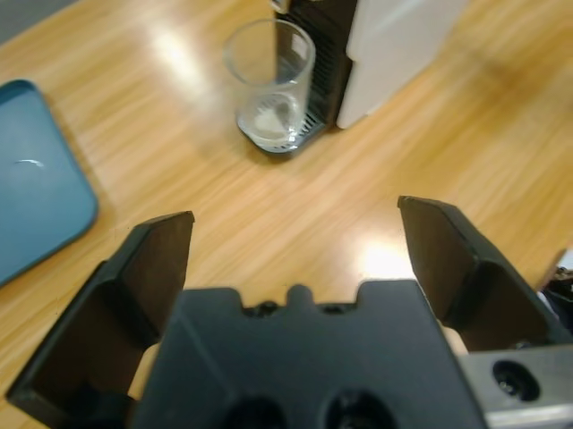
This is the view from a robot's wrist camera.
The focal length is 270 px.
Let me check the distance from the spot at pixel (485, 370) to the spot at pixel (162, 129).
Options: 18 centimetres | 36 centimetres
36 centimetres
How far into the scene is the spot at pixel (485, 370), counting from the camera?
Options: 3 centimetres | 5 centimetres
5 centimetres
What distance separates the spot at pixel (162, 129) from the camera?
Options: 31 centimetres | 15 centimetres | 140 centimetres | 66 centimetres
31 centimetres
How far does the camera sit from the spot at pixel (443, 92)?
Options: 64 centimetres | 121 centimetres | 226 centimetres | 34 centimetres
34 centimetres
Can you tell how far the spot at pixel (492, 214) is from the camera?
Options: 57 centimetres | 30 centimetres
30 centimetres
The spot at pixel (12, 300) — depth?
Options: 25 centimetres | 14 centimetres
25 centimetres
